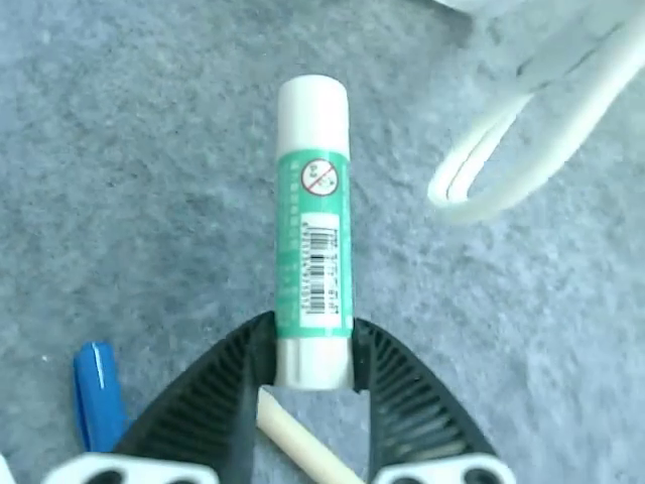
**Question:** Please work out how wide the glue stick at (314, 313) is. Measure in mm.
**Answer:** 20 mm

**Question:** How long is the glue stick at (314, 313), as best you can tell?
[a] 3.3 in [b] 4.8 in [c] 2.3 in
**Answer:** a

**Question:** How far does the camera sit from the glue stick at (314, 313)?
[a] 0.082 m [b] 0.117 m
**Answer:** b

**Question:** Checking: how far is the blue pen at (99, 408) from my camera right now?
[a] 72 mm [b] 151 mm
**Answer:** b

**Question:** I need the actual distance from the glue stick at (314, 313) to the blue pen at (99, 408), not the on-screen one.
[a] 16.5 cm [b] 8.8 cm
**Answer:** b

